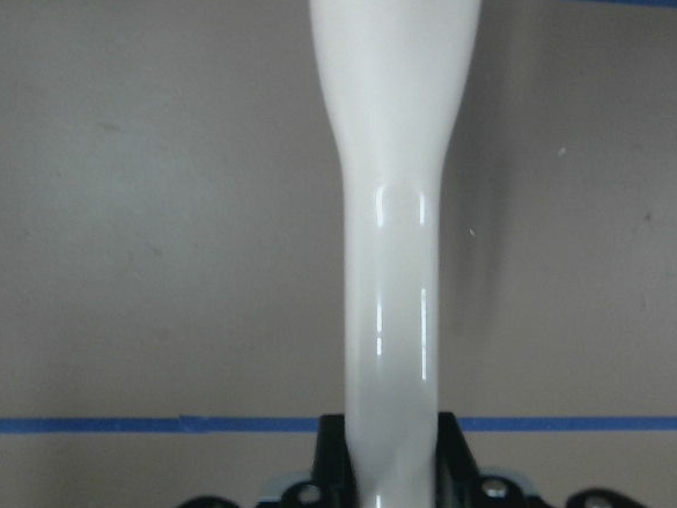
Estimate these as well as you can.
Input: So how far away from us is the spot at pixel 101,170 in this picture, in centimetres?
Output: 26.3 cm or so.
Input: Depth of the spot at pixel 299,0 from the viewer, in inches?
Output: 9.6 in, roughly.
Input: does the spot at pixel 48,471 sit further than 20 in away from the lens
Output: no
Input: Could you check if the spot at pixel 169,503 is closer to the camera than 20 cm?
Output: no
